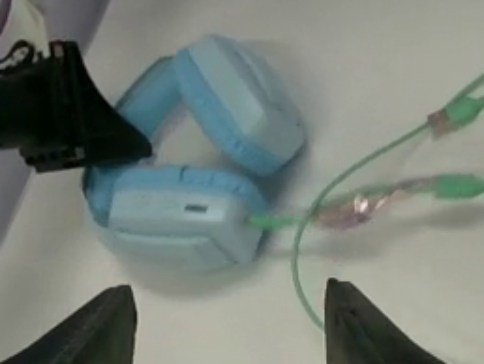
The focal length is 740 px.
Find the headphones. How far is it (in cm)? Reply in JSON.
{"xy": [173, 216], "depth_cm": 48.9}
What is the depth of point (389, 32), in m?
0.518
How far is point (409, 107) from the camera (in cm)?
48.0
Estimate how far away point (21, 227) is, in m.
0.752
